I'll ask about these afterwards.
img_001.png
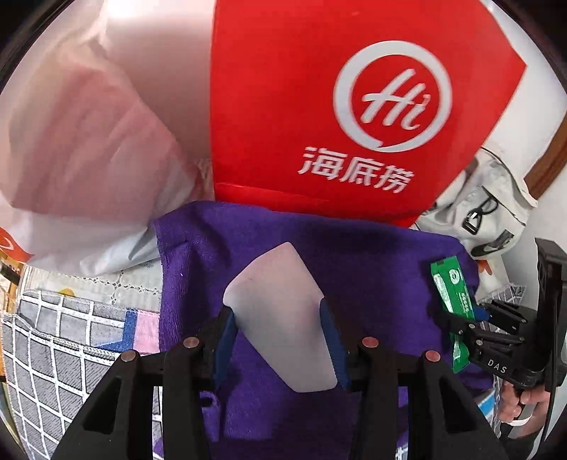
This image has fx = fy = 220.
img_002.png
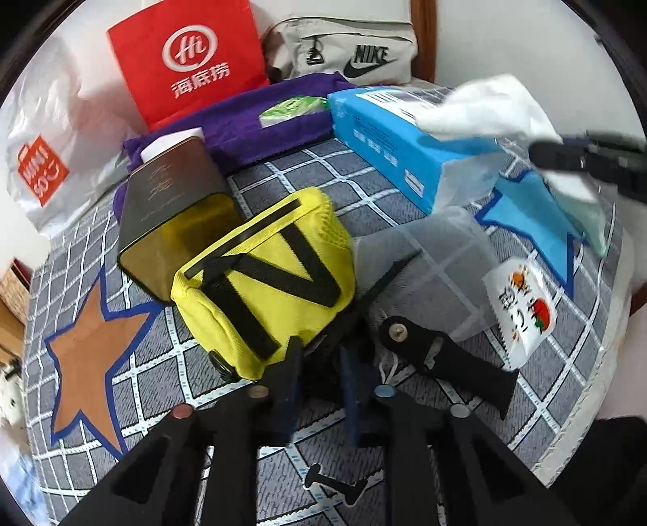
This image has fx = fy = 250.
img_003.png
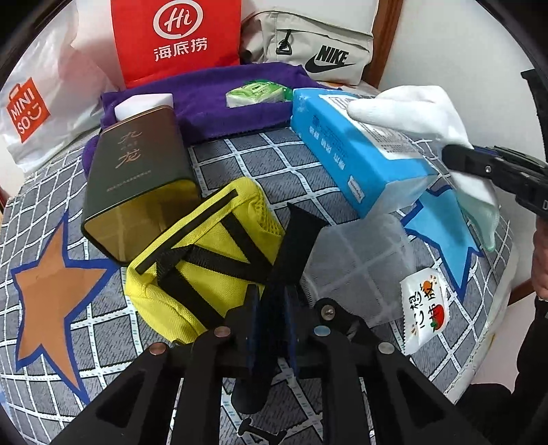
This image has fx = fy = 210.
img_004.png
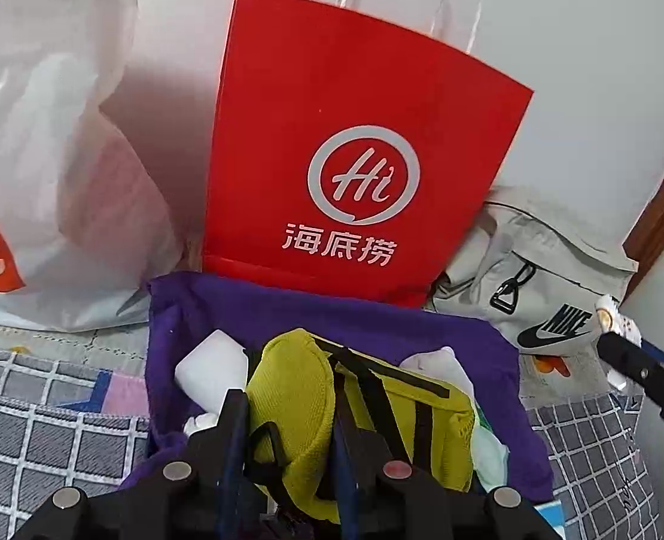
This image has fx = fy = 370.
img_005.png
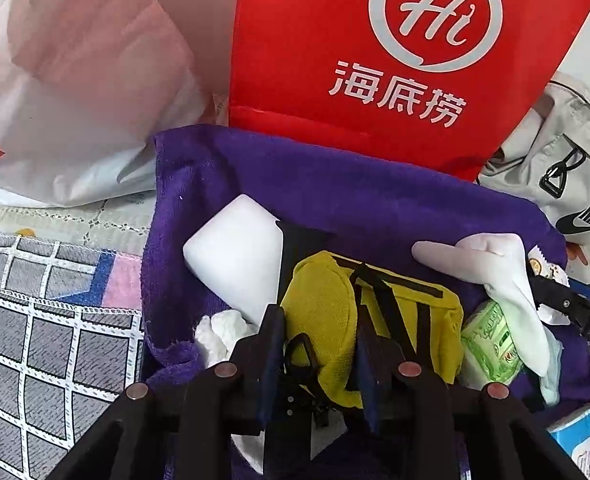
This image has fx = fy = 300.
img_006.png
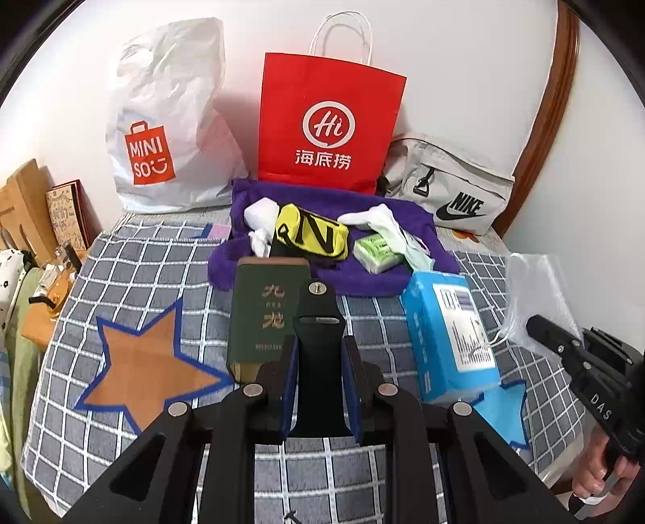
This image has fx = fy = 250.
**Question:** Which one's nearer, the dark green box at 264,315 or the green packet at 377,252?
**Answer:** dark green box

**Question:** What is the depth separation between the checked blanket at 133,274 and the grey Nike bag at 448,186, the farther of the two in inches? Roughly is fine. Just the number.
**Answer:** 6

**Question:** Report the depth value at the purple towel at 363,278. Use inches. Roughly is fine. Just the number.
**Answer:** 12

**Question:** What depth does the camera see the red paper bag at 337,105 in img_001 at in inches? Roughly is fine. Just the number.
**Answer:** 4

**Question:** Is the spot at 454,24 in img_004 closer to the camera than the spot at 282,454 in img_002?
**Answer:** no

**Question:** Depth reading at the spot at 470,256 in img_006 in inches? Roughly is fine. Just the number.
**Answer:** 17

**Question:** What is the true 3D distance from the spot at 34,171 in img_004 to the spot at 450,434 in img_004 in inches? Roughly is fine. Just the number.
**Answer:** 9

